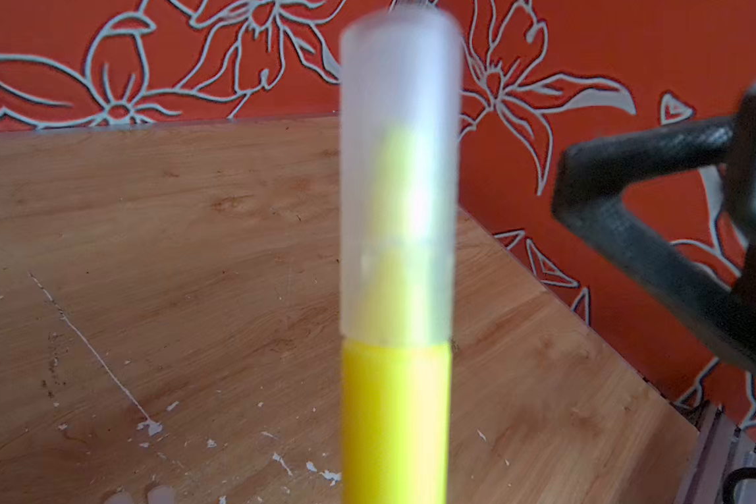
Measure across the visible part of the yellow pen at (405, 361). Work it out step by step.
Physical span ≈ 1.4 cm
Opposite edges: (342, 361), (450, 362)
Span in pixels = √((450 - 342)² + (362 - 361)²) = 108 px
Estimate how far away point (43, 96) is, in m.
0.502
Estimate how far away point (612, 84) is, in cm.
60.6
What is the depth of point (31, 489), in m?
0.288
